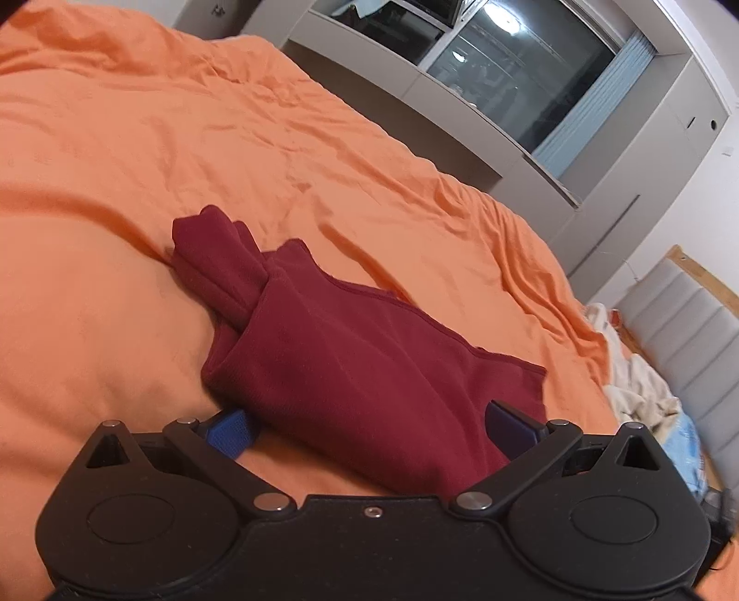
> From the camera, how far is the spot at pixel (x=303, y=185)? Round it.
The spot at pixel (x=303, y=185) sits about 48 cm away.
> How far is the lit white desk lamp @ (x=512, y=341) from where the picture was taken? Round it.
I don't see a lit white desk lamp.
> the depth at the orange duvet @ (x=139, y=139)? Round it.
About 31 cm from the camera.
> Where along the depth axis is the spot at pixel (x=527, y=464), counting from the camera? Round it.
Roughly 7 cm.
